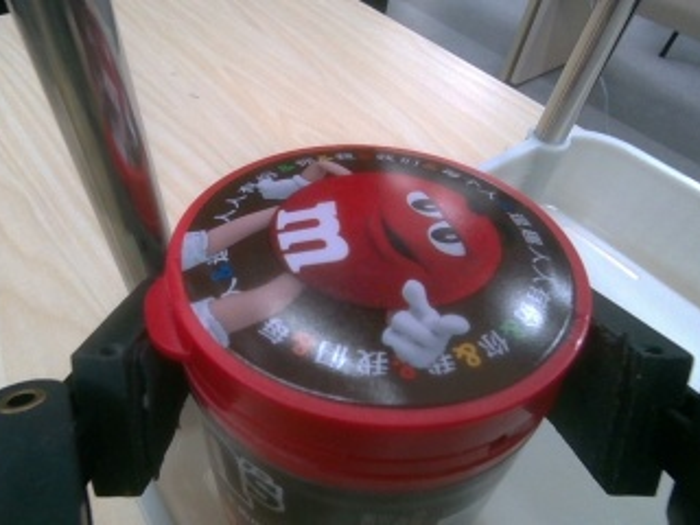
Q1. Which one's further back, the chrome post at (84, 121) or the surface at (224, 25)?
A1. The surface at (224, 25).

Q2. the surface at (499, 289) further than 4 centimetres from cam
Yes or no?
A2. Yes.

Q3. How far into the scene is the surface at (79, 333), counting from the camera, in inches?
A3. 8 inches.

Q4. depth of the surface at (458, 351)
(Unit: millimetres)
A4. 65 millimetres.

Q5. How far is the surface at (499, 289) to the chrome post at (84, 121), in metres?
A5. 0.07 metres.

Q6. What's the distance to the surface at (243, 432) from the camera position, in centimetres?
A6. 6 centimetres.

